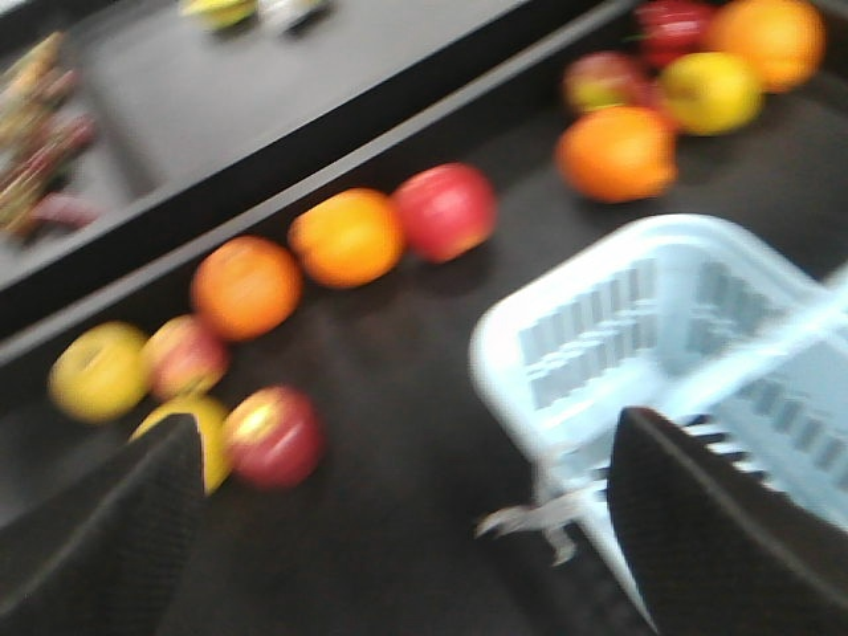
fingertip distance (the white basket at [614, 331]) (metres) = 0.408
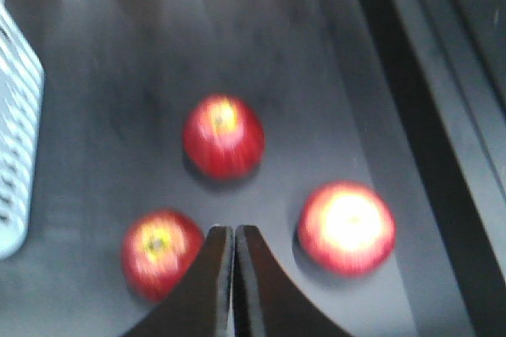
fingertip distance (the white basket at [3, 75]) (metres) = 0.319
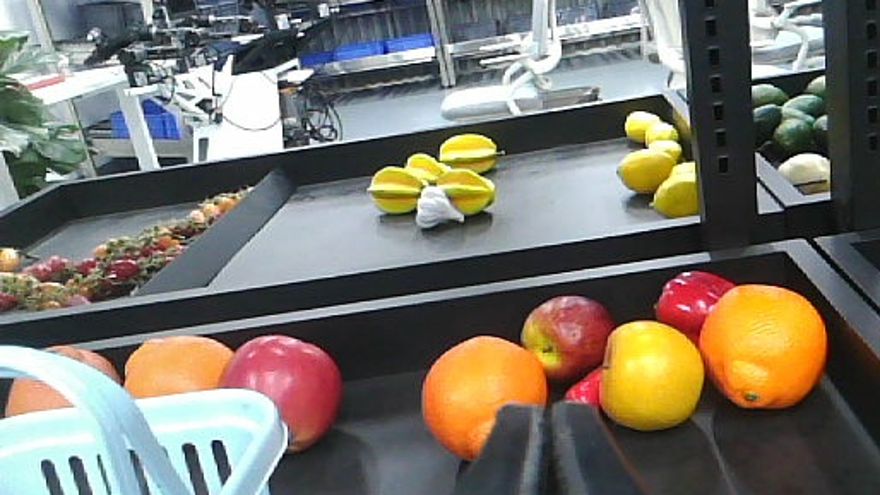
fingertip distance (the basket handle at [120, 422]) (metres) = 0.251
